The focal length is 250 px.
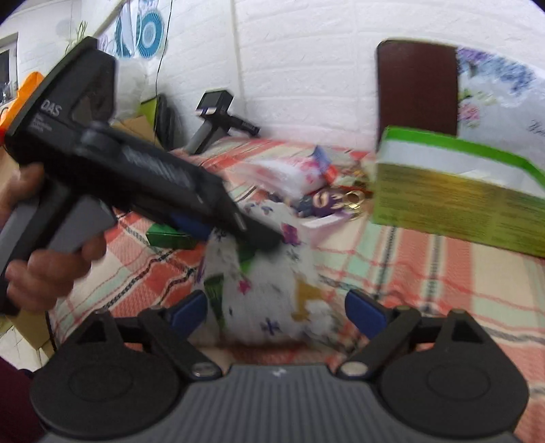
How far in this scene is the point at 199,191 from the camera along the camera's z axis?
4.08 inches

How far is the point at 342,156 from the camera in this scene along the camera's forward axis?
13.46 inches

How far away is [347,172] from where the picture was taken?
31.3 centimetres

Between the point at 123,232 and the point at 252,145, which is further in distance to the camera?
the point at 252,145

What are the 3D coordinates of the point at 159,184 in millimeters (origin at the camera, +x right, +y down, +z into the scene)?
(-50, -21, 96)

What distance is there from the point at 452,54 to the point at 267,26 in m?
0.43

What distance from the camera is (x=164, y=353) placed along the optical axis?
6.2 cm

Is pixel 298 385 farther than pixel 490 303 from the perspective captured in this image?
No

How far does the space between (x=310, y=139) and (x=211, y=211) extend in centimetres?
53.9

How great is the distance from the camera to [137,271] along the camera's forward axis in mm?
230

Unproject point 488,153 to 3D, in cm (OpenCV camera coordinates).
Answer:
(36.0, -14.0, 30.7)

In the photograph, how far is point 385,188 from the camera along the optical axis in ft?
0.77

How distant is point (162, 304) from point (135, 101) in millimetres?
819

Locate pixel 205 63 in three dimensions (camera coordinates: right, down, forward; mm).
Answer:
(-222, -515, 610)

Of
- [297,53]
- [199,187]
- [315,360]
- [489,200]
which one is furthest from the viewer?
[297,53]

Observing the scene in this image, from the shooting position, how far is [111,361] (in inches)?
1.99

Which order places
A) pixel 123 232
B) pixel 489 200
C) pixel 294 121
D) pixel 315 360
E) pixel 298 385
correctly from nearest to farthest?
pixel 298 385, pixel 315 360, pixel 489 200, pixel 123 232, pixel 294 121

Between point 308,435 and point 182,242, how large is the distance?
238 mm

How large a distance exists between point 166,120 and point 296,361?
856 mm

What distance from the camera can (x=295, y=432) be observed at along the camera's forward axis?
0.122 ft

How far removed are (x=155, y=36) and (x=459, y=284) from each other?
3.556 feet

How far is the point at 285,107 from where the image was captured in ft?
1.89

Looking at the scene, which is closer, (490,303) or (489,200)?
(490,303)
